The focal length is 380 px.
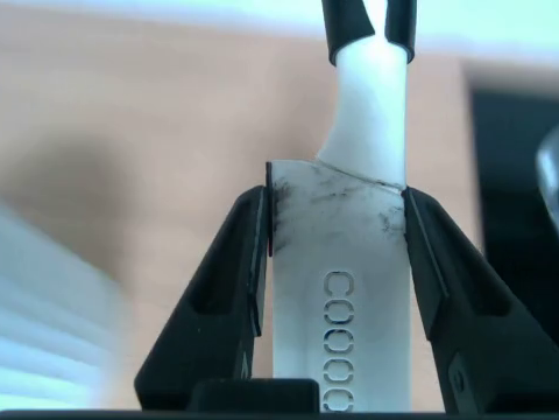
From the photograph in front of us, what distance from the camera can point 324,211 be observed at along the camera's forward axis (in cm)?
13.9

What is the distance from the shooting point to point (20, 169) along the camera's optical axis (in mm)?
487

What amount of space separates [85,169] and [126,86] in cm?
15.4

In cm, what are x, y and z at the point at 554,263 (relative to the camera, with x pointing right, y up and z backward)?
(29.6, -5.7, -38.5)

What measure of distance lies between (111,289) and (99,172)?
0.538 feet

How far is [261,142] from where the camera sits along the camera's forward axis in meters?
0.489

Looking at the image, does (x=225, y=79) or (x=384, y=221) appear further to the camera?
(x=225, y=79)

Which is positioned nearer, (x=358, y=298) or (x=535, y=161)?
(x=358, y=298)

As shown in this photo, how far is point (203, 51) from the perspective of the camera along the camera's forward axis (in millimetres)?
592

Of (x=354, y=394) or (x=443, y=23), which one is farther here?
(x=443, y=23)

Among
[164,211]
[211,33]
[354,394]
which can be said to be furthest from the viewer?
[211,33]

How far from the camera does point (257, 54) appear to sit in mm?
569

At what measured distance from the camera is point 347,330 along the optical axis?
13.2cm

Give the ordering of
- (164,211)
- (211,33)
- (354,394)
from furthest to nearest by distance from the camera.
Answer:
(211,33)
(164,211)
(354,394)

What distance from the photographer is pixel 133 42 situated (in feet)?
2.020

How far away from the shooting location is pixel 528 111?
0.491 meters

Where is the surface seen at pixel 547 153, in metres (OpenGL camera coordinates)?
(0.338, 0.071, -0.451)

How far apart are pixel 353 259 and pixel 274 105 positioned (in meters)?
0.419

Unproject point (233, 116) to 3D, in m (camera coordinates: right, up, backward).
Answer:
(-0.061, 0.126, -0.516)

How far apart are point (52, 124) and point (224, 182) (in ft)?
0.858

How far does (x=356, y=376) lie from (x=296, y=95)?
0.454m

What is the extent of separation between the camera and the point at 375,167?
14.2cm

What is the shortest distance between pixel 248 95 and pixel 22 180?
11.73 inches
